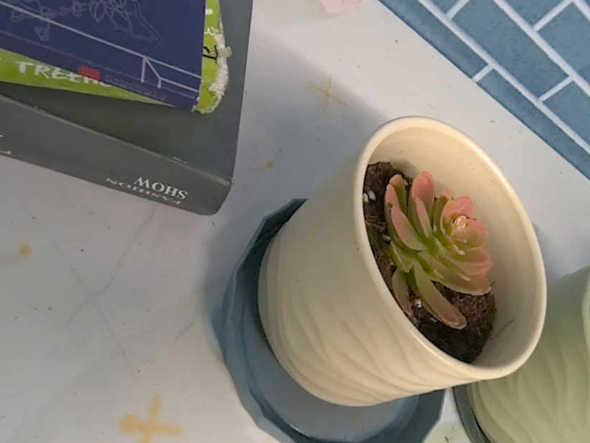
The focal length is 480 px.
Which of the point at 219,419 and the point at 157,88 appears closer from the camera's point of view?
the point at 157,88

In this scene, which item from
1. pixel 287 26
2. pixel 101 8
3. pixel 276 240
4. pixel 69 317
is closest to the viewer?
pixel 101 8

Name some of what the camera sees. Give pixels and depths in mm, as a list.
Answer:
- cream pot (329, 316): 181 mm
- light green pot (538, 406): 230 mm
- pink succulent (433, 242): 191 mm

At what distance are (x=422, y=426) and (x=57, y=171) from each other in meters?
0.203

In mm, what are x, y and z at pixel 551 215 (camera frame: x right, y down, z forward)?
(233, -4, 406)

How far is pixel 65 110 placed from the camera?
0.639 feet

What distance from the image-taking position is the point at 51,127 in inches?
7.74

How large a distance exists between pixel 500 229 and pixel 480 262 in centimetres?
3.6

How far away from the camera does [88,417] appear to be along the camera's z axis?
19.6 centimetres

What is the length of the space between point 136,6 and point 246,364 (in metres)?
0.136

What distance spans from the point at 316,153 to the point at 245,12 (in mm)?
82

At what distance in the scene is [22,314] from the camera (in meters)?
0.200

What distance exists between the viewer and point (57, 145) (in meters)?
0.204

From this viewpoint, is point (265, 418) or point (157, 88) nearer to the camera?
point (157, 88)

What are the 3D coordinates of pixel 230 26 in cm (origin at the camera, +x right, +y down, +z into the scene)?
(-2.8, -8.5, 24.6)

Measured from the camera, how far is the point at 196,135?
0.218 meters

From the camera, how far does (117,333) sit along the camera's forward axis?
21.2 centimetres

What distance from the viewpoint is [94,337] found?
207mm
